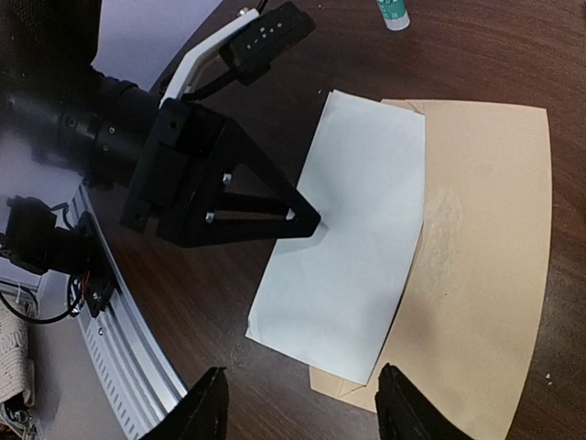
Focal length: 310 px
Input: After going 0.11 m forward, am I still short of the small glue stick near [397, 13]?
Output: yes
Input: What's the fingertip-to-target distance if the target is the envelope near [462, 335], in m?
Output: 0.113
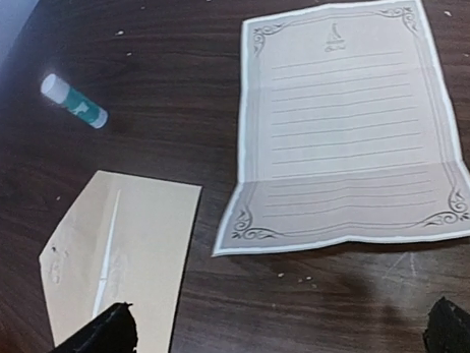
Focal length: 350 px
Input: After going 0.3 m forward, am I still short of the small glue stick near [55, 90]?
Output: no
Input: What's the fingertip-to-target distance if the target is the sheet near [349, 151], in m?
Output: 0.201
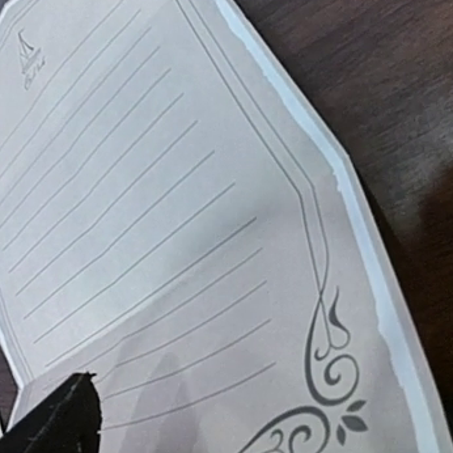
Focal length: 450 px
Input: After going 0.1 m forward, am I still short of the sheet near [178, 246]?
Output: no
